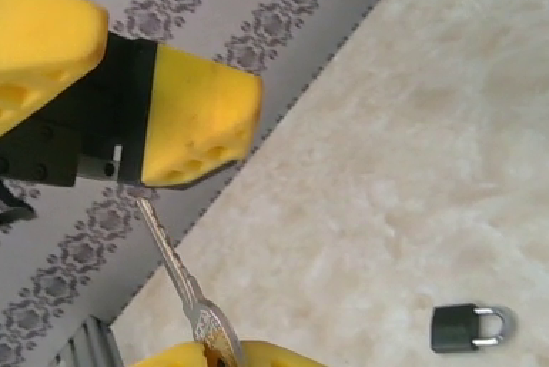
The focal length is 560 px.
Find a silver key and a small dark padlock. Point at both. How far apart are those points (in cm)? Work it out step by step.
Silver key: pixel (213, 330), depth ≈ 8.7 cm
Small dark padlock: pixel (454, 326), depth ≈ 37.0 cm
Offset across the image ≈ 18.2 cm
Depth offset = 37.0 - 8.7 = 28.3 cm
Straight-line distance = sqrt(offset across the image^2 + depth offset^2) = sqrt(18.2^2 + 28.3^2) = 33.6 cm
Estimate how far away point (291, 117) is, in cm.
73.7
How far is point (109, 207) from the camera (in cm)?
77.6
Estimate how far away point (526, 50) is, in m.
0.497
